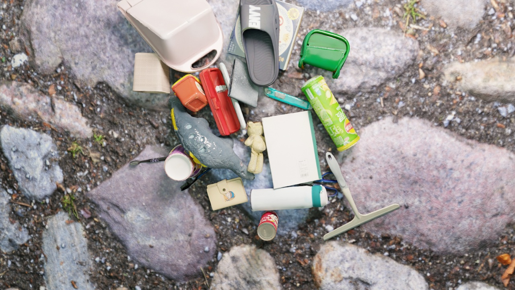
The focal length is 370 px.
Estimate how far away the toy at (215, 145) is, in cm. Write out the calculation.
Edges: (171, 117), (253, 178)
Real span: about 30.2 cm
Span in the image = sqrt((253 - 171)^2 + (178 - 117)^2) = 102 px
Depth = focal length * real span / span in the image = 370 * 30.2 / 102 = 109.5 cm
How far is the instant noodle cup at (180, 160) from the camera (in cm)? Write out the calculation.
Edges: (171, 149), (196, 175)
Real span: about 10.6 cm
Span in the image = sqrt((196 - 171)^2 + (175 - 149)^2) = 36 px
Depth = focal length * real span / span in the image = 370 * 10.6 / 36 = 108.9 cm
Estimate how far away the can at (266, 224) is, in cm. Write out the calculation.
Edges: (270, 211), (264, 240)
Real span: about 8.9 cm
Span in the image = sqrt((270 - 264)^2 + (240 - 211)^2) = 30 px
Depth = focal length * real span / span in the image = 370 * 8.9 / 30 = 109.8 cm
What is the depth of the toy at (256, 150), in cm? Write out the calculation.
Edges: (252, 121), (258, 173)
Real span: about 15.4 cm
Span in the image = sqrt((258 - 252)^2 + (173 - 121)^2) = 52 px
Depth = focal length * real span / span in the image = 370 * 15.4 / 52 = 109.6 cm
